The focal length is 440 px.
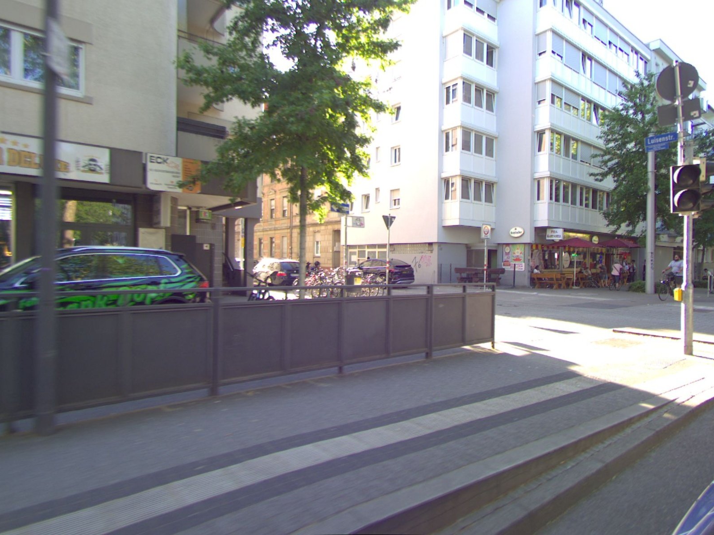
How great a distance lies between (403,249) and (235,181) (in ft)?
63.1

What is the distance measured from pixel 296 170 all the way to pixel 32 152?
216 inches

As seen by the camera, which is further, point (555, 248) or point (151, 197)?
point (555, 248)

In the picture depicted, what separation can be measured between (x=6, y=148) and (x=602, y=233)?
108 ft

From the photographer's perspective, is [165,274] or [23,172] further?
[23,172]

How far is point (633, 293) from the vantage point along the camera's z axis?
67.5 ft

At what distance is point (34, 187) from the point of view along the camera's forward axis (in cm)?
1054

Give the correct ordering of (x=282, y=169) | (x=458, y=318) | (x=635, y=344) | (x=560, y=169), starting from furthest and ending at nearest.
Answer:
1. (x=560, y=169)
2. (x=282, y=169)
3. (x=635, y=344)
4. (x=458, y=318)

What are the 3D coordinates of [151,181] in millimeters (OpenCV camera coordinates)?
(-4723, -1903, 10325)

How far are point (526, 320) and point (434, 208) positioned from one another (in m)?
15.3

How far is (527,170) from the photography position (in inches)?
986

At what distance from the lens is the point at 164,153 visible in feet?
34.5

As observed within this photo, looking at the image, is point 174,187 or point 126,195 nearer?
point 174,187

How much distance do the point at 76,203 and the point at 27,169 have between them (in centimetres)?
431

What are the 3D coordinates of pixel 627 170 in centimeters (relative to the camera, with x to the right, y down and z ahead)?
(1383, -476, 2217)

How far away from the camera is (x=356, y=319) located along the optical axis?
5.02 m

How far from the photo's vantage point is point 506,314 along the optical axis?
1231 centimetres

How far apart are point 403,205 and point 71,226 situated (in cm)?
1954

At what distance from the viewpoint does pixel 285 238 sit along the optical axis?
40520 millimetres

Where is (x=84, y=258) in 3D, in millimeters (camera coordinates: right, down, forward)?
(-5006, -162, 8317)

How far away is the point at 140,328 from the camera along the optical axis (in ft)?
12.0

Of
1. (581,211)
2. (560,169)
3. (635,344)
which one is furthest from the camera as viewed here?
(581,211)

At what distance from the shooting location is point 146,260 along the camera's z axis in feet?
25.6
